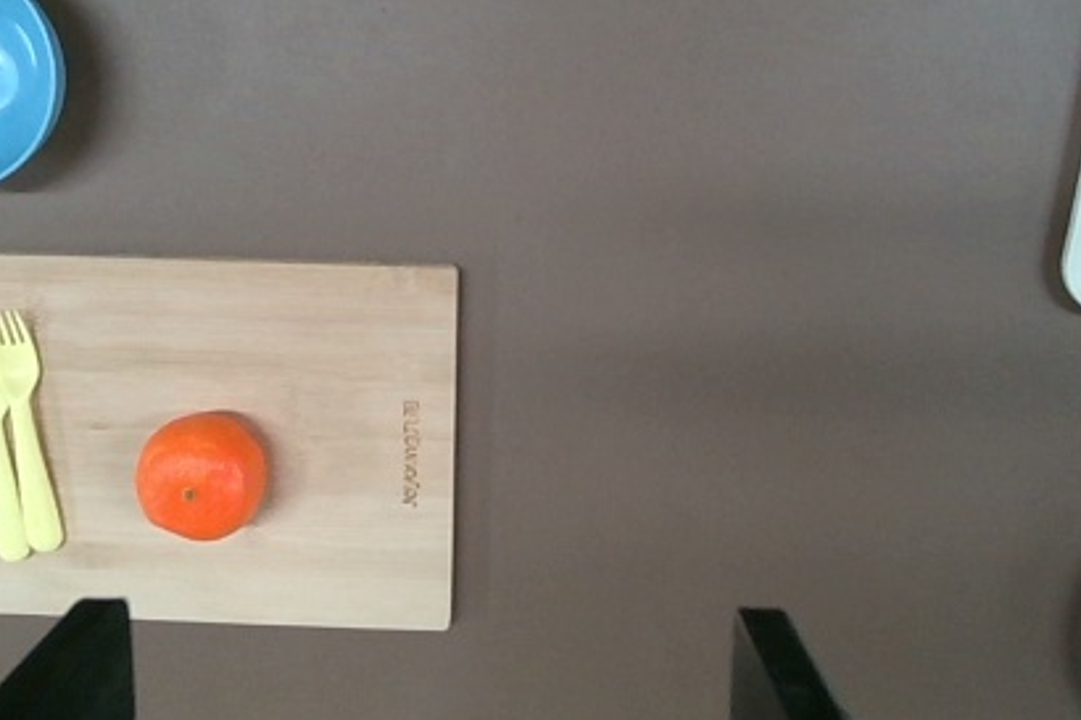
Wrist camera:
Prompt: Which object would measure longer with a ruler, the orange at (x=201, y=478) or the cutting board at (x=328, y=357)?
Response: The cutting board.

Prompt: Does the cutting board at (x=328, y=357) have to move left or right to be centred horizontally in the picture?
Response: Right.

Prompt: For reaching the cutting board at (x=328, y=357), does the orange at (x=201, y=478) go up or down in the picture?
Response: Up.

